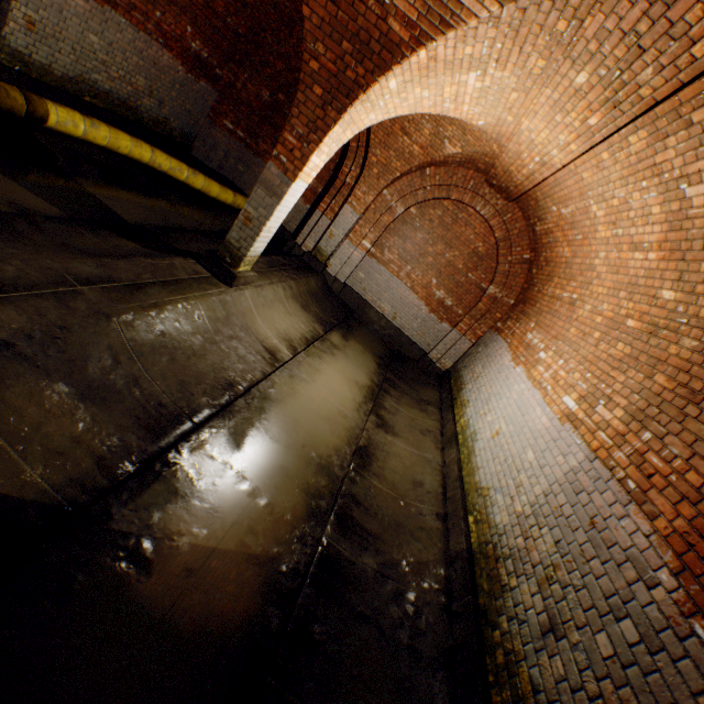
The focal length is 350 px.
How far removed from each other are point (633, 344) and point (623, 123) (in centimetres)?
218

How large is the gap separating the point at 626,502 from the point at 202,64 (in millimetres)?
11312

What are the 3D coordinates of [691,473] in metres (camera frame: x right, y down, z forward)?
(2.40, 0.86, 2.49)

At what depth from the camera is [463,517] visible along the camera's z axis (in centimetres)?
430

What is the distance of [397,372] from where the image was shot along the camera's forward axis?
8.72m

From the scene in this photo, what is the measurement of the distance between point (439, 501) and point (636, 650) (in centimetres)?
271

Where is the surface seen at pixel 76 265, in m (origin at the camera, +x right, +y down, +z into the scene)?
(-2.78, -0.87, 3.55)

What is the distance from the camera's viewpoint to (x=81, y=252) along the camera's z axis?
13.4ft

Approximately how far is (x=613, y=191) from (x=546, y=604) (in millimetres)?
4531

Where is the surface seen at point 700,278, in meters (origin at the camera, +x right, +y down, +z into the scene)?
(3.05, -0.64, 3.08)

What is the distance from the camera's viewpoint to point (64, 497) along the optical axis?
2332mm

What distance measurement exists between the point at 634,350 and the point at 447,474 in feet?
9.63

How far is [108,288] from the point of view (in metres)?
3.61

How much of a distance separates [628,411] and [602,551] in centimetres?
138

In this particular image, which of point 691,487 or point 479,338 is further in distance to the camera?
point 479,338

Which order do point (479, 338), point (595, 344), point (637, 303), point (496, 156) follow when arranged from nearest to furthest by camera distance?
point (637, 303)
point (595, 344)
point (496, 156)
point (479, 338)

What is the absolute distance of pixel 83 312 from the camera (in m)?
3.15

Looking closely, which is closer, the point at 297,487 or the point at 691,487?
the point at 691,487

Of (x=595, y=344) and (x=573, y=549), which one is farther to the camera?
(x=595, y=344)

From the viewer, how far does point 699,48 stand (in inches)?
87.8

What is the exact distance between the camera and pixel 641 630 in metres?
2.13

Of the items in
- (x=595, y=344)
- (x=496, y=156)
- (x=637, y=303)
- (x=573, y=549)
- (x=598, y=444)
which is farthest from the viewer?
(x=496, y=156)

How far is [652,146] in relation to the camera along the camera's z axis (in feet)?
10.9
